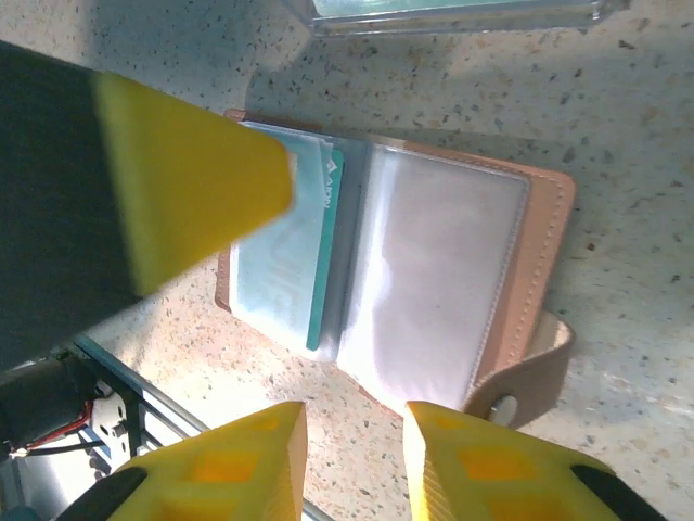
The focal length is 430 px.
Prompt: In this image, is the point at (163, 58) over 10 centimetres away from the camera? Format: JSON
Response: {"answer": true}

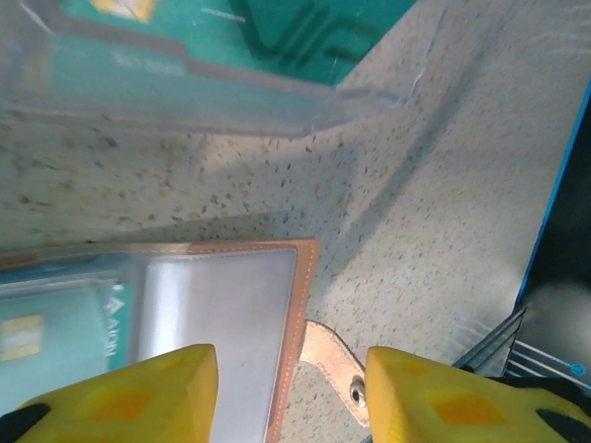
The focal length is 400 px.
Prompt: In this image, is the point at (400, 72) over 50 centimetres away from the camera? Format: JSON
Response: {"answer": false}

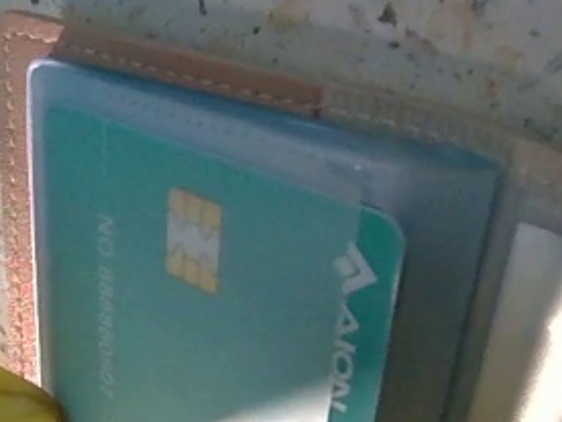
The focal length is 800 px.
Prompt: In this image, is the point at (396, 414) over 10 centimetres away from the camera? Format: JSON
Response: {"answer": false}

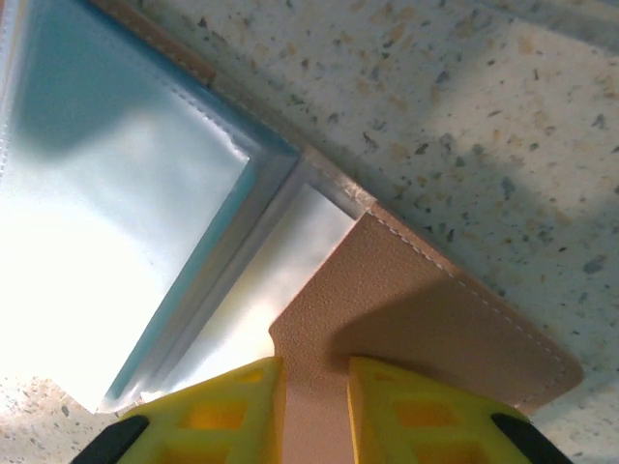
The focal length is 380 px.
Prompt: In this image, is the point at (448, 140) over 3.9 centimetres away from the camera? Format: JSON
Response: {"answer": true}

